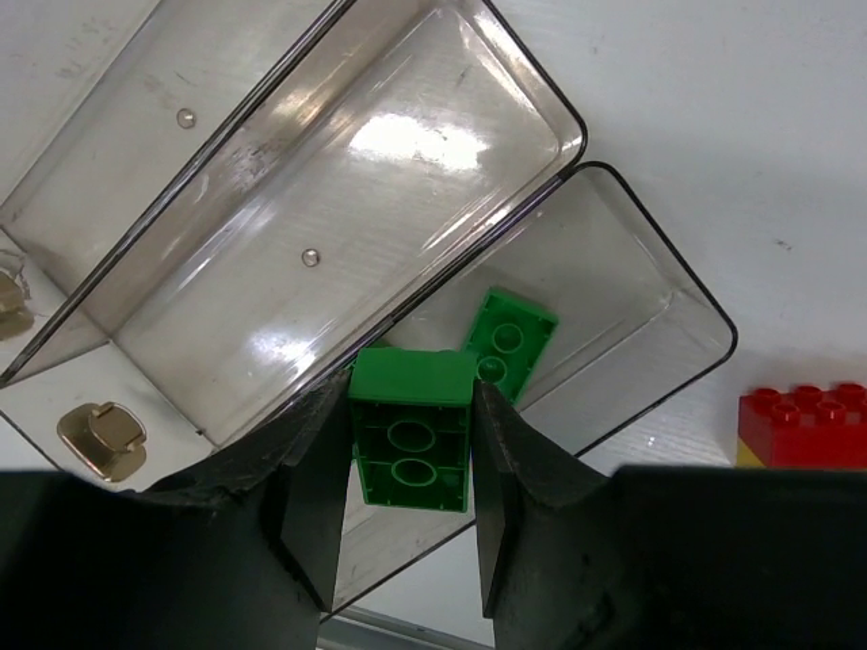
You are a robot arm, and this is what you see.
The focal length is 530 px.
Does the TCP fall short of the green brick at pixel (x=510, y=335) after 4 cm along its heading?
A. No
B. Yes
B. Yes
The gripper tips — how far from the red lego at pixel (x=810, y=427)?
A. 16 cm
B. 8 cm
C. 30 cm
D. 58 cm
A. 16 cm
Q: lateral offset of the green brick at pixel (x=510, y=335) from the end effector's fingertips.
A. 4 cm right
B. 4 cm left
A. 4 cm right
